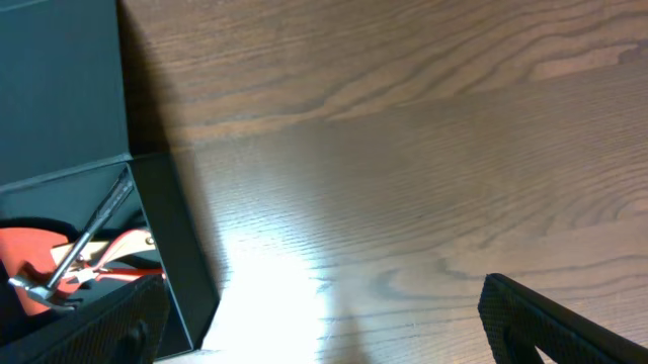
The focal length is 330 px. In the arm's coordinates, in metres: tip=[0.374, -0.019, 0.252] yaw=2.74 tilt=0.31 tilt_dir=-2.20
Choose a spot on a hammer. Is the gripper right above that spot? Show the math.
Hammer: at (42, 293)
Where the gripper would land: (304, 180)
Offset right in the image: about -0.269 m
Offset up in the image: about -0.112 m
Image right, in the arm's axes = (cos(yaw), sin(yaw)) = (cos(2.74), sin(2.74)) = (-0.920, 0.391)
Image up, in the arm's axes = (-sin(yaw), cos(yaw)) = (-0.391, -0.920)
Move = offset right * image right + offset up * image up = -0.269 * (-0.920, 0.391) + (-0.112) * (-0.391, -0.920) = (0.291, -0.002) m
Goal = tip + move = (0.374, -0.019) + (0.291, -0.002) = (0.665, -0.021) m
Distance to move = sqrt(0.291^2 + (-0.002)^2) = 0.291 m
Lined up (within 0.02 m)? 0.291 >= 0.02, so no
